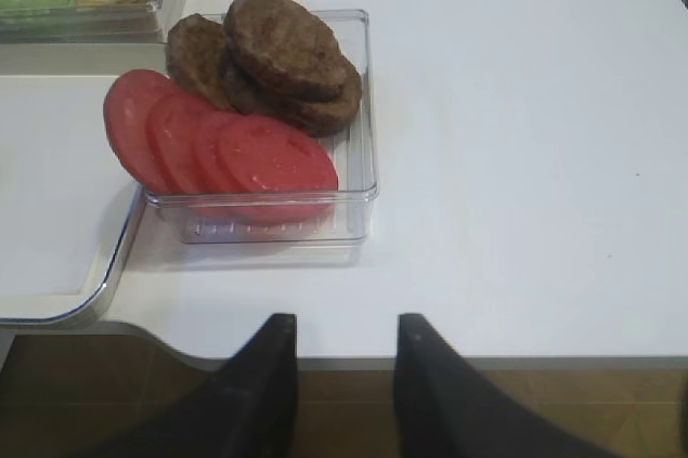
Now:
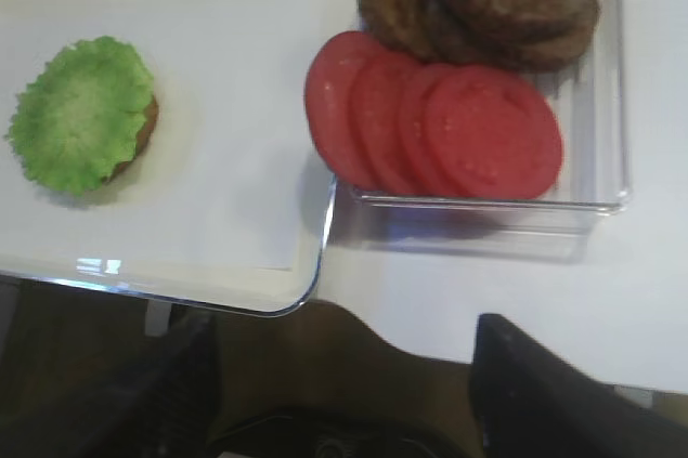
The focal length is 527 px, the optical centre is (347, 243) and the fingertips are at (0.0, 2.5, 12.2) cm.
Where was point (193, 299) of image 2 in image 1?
out of view
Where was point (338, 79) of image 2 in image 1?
[139, 101]
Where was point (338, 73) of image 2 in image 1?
[139, 96]
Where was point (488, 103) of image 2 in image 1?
[275, 143]
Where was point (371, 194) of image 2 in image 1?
[164, 195]
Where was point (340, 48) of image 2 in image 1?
[142, 79]
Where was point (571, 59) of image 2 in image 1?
[341, 120]
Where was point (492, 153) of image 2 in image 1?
[278, 175]
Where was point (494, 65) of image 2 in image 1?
[282, 120]
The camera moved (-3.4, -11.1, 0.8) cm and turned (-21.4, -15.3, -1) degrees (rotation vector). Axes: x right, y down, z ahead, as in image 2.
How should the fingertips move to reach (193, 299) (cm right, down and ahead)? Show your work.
In image 1: out of view, so can't triangulate
Depth ≈ 30.6 cm
Right of the camera = (x - centre x) * depth / focal length = (193 - 347) * 30.6 / 527 = -8.9 cm
Down from the camera = (y - centre y) * depth / focal length = (299 - 243) * 30.6 / 527 = 3.3 cm
From the fingertips = (right, down, depth) - fingertips = (-8.9, 3.3, 30.6) - (0.0, 2.5, 12.2) = (-8.9, 0.8, 18.4) cm
Between the fingers? no
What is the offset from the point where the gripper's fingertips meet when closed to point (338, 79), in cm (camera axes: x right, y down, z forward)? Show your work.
In image 1: (139, 101)
Lens distortion: small
With the camera's turn undone = (139, 101) rotated by (21.4, 15.3, 1) degrees = (272, -129)
Disparity in y = -129 - 79 = -208 px
Pixels from centre = -129 - 243 = -372 px
Depth = (focal length * move down - pixels from centre * move ahead) / disparity = (527 * (-11.1) - (-372) * 0.8) / (-208) = (-5849.7 - (-297.6)) / (-208) = -5552.1 / (-208) = 26.7 cm
Right of the camera = (x - centre x) * depth / focal length = (338 - 347) * 26.7 / 527 = -0.5 cm
Down from the camera = (y - centre y) * depth / focal length = (79 - 243) * 26.7 / 527 = -8.3 cm
From the fingertips = (right, down, depth) - fingertips = (-0.5, -8.3, 26.7) - (0.0, 2.5, 12.2) = (-0.5, -10.8, 14.5) cm
Between the fingers? no
